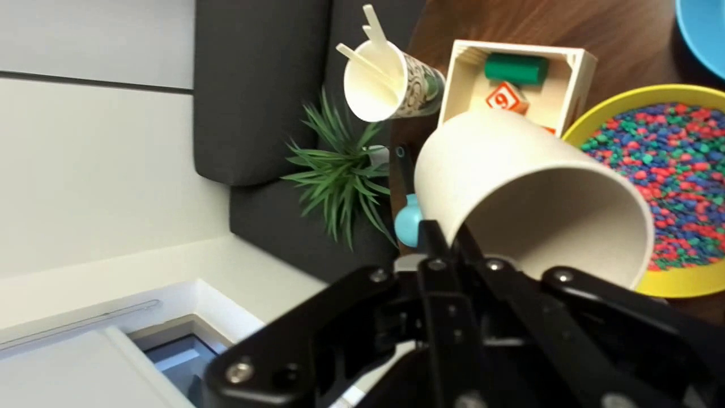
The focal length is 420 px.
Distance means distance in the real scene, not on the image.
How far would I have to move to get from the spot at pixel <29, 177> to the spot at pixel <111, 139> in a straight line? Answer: 236 mm
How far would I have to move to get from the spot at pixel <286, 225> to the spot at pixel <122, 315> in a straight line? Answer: 566 mm
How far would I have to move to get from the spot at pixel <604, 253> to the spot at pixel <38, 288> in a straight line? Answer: 1469 mm
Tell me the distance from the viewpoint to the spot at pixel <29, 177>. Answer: 1165 mm
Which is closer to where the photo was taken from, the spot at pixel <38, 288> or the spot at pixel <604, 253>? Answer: the spot at pixel <604, 253>
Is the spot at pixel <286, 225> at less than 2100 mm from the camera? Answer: yep
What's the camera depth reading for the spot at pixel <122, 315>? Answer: 1264 mm
